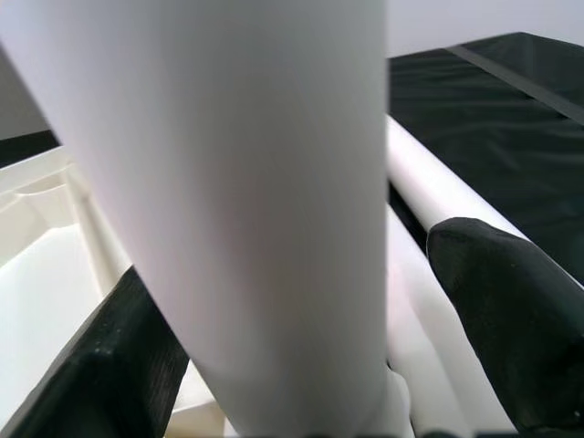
(1) Would you say point (258, 425) or point (484, 206) is farther from the camera?
Solution: point (484, 206)
(2) Taking depth into account, what's the distance between point (484, 206) and point (206, 358) in cm? Round it. Leave out the unit.
Solution: 18
(3) If you stretched a string from point (258, 425) straight to point (524, 245), how long would it be in cm? Round it. Leave out the unit.
Solution: 6
(4) Give an estimate of the distance between point (161, 302) and point (218, 130). I need it in cm. Round it. Leave out the unit.
Solution: 3
(5) How much distance separates the camera from point (218, 130) in cm? Round it. Leave out the unit.
Solution: 5
(6) Where along the depth axis is point (206, 358), counting from the camera in cm? Round it. Leave out the unit.
Solution: 7
(7) What distance is point (524, 245) from the camera at in cm? Round it. Leave out the unit.
Solution: 7
(8) Estimate how far from the lens point (161, 302) is. I need it in cm. Round it. Leave out the unit.
Solution: 6
